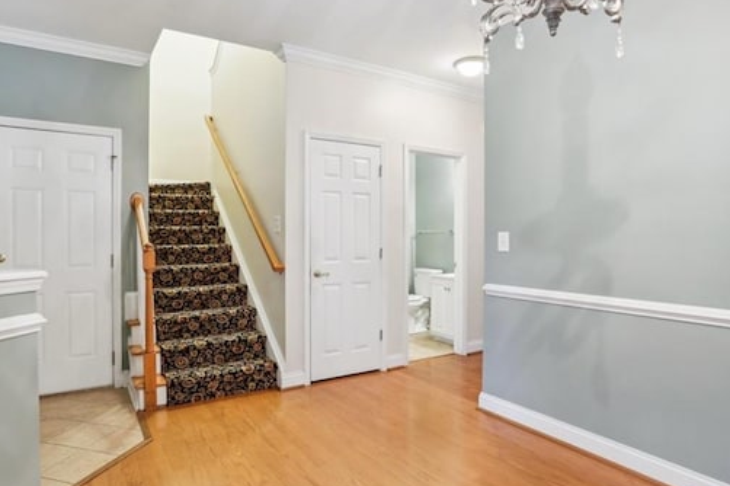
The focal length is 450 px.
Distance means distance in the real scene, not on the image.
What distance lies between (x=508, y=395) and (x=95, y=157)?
356 centimetres

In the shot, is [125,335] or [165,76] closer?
[125,335]

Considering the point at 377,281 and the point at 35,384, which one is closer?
the point at 35,384

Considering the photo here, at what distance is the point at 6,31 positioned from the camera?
311 centimetres

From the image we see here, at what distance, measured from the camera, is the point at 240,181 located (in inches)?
184

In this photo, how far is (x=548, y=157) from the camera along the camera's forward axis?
9.35ft

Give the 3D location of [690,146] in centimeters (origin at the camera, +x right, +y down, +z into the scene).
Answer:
(151, -45, 224)

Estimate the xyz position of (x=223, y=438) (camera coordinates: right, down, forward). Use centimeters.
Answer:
(-87, 119, 268)

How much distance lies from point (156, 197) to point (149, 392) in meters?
2.52

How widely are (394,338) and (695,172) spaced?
8.72 feet

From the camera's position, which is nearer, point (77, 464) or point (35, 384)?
point (35, 384)

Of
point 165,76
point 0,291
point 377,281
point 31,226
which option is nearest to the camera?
point 0,291

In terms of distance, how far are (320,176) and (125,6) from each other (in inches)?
69.8

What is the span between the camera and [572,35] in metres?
2.73

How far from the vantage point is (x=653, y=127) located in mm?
2362

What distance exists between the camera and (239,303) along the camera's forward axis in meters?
4.15

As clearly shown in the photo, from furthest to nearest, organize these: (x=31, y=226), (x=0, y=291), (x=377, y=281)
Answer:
(x=377, y=281)
(x=31, y=226)
(x=0, y=291)

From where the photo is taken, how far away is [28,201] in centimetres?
324

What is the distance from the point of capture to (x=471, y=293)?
189 inches

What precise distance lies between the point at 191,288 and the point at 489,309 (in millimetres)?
2535

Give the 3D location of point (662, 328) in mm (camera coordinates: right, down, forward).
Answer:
(1462, 424, 2337)

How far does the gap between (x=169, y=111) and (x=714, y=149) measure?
564cm

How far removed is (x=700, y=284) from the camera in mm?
2213
